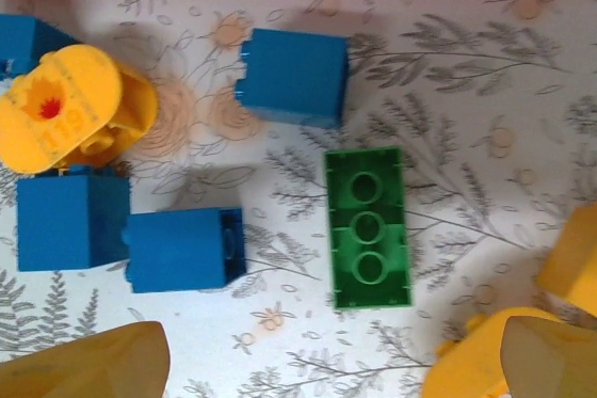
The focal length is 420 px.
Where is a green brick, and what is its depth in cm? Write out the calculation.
Position in the image: (368, 227)
Opposite edges: (362, 148), (373, 307)
Apparent size = sqrt((373 - 362)^2 + (307 - 148)^2) = 159 px
Physical size: about 6.3 cm
Depth = focal length * physical size / apparent size = 420 * 6.3 / 159 = 16.6 cm
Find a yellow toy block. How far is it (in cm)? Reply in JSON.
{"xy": [66, 112], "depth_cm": 17.0}
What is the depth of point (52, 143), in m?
0.170
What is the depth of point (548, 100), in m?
0.184
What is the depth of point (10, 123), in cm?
17.2
